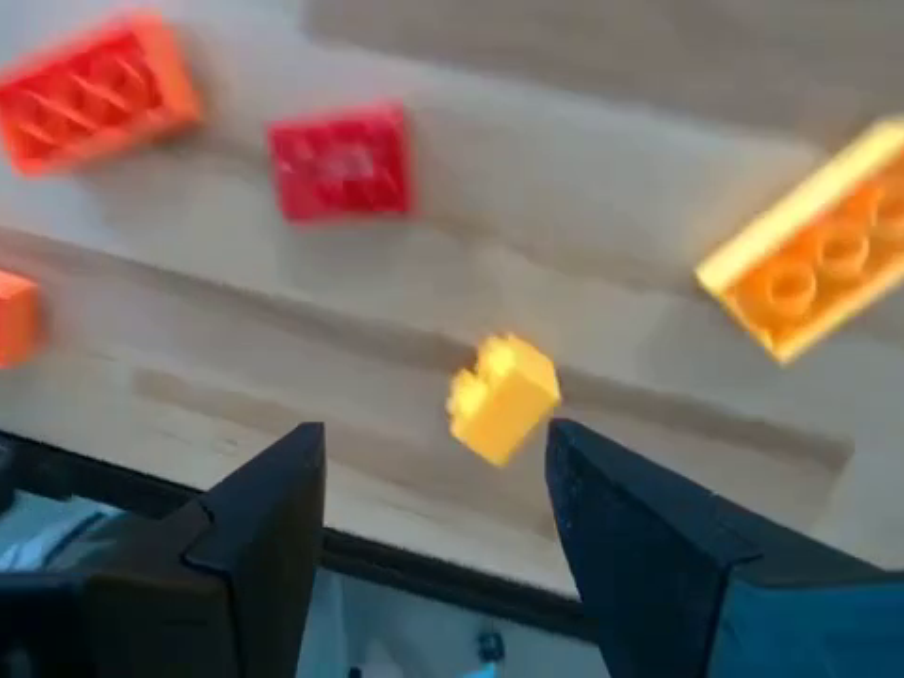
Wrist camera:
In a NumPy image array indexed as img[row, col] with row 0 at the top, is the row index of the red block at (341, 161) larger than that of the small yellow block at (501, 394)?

no

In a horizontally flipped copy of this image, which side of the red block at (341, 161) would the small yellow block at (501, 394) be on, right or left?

left

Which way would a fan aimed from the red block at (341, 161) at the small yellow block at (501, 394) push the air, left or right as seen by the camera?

right

